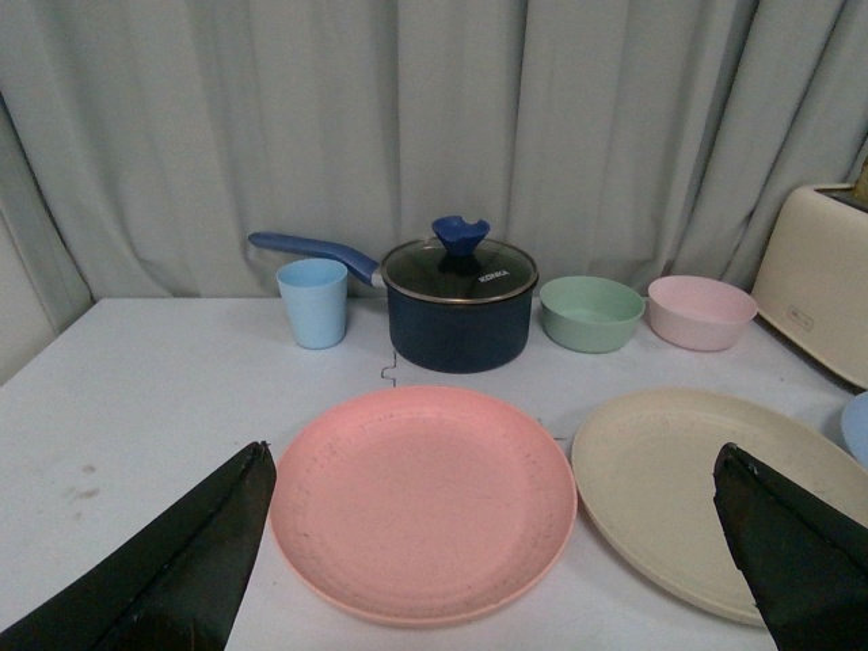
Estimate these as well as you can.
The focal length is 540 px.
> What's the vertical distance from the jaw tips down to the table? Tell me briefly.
The fingertips are 10.4 in off the table.
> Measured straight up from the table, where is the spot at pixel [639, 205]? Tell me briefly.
Measured up from the table, the spot at pixel [639, 205] is at 5.3 in.
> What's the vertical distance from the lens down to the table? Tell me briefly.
The camera is 13.2 in above the table.
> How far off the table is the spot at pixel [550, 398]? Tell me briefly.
Measured up from the table, the spot at pixel [550, 398] is at 0.0 in.
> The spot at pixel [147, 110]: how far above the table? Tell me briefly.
The spot at pixel [147, 110] is 9.5 in above the table.
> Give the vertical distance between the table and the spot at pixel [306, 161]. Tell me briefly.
Measured up from the table, the spot at pixel [306, 161] is at 7.4 in.
